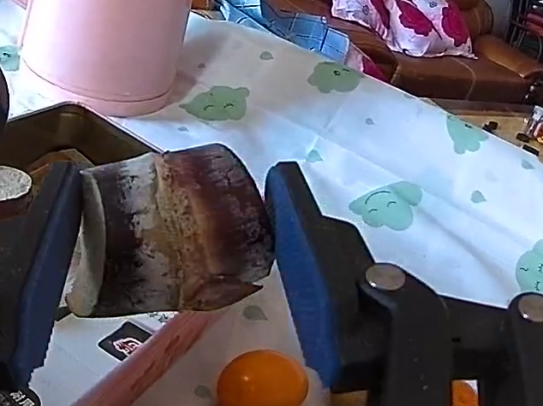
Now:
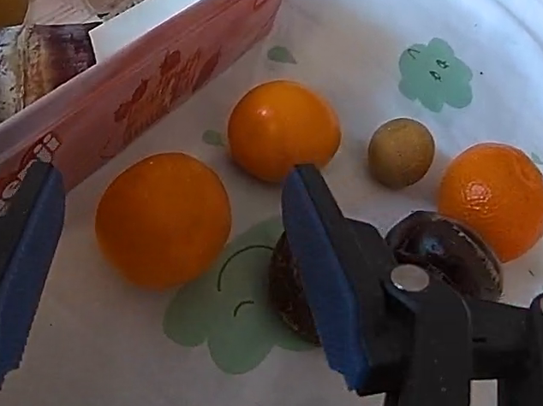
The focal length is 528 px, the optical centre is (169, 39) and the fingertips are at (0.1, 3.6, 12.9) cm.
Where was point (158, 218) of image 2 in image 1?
out of view
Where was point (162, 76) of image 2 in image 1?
[165, 354]
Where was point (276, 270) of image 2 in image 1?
out of view
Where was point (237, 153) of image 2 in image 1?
out of view
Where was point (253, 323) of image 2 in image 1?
out of view
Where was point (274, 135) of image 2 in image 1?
[255, 394]
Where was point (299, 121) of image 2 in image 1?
[275, 382]
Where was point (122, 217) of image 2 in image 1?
out of view
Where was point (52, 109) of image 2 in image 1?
[88, 397]
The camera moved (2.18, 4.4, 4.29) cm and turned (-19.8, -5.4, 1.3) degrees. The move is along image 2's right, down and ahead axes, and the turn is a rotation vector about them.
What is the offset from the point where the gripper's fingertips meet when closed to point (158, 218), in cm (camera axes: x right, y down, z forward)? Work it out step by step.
In image 1: out of view, so can't triangulate
Depth by eye ≈ 12.8 cm
Right of the camera ≈ -0.3 cm
Down from the camera ≈ 4.5 cm
Offset = (right, down, depth) − fingertips = (-0.3, 4.5, 12.8) − (0.1, 3.6, 12.9) = (-0.4, 0.9, -0.1) cm
Would closing now pinch that exact spot? yes
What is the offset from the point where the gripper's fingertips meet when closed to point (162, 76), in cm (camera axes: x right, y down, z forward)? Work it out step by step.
In image 1: (165, 354)
Lens distortion: too large to triangulate
Depth by eye ≈ 17.1 cm
Right of the camera = (x − centre x) × depth ÷ focal length = (162 − 169) × 17.1 ÷ 528 = -0.2 cm
Down from the camera = (y − centre y) × depth ÷ focal length = (76 − 39) × 17.1 ÷ 528 = 1.2 cm
Offset = (right, down, depth) − fingertips = (-0.2, 1.2, 17.1) − (0.1, 3.6, 12.9) = (-0.3, -2.4, 4.2) cm
Would closing now pinch that exact spot? no
